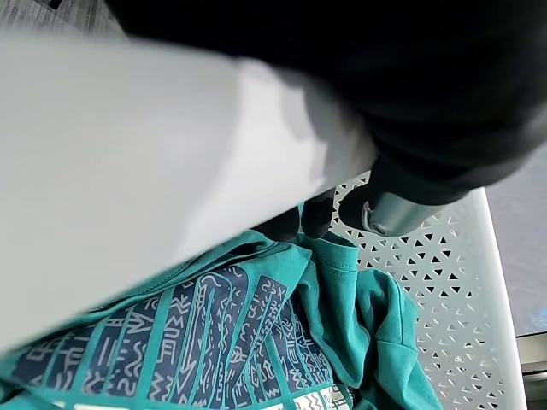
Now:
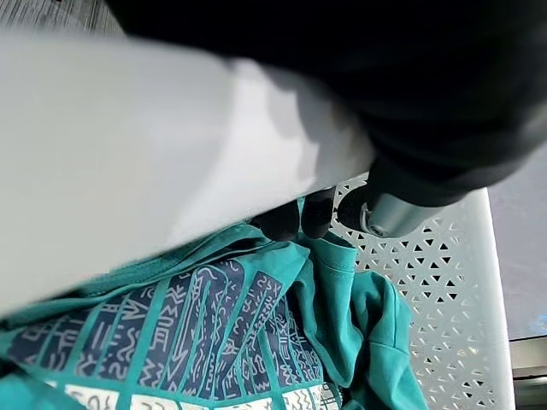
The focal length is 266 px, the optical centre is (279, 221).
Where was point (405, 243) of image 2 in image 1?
[405, 239]
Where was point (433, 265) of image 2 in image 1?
[434, 259]
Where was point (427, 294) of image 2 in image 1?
[430, 288]
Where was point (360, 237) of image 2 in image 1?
[359, 235]
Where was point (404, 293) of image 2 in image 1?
[407, 289]
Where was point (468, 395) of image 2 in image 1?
[478, 387]
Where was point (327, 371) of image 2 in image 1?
[336, 372]
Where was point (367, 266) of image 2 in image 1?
[369, 264]
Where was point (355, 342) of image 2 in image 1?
[362, 342]
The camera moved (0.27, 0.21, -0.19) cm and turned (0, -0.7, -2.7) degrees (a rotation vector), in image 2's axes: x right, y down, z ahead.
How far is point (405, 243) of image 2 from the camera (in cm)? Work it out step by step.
Same point in image 1: (405, 239)
Lens distortion: small
Corrected for the turn = (405, 239) rotated by (0, 0.7, 2.7) degrees = (408, 245)
Parallax in x = 408 - 405 = 3 px, too small to triangulate
Depth by eye ≈ 24.6 cm
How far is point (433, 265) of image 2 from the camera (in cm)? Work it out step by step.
Same point in image 1: (434, 259)
Lens distortion: small
Corrected for the turn = (434, 259) rotated by (0, 0.7, 2.7) degrees = (436, 267)
Parallax in x = 436 - 433 = 3 px, too small to triangulate
Depth by eye ≈ 23.2 cm
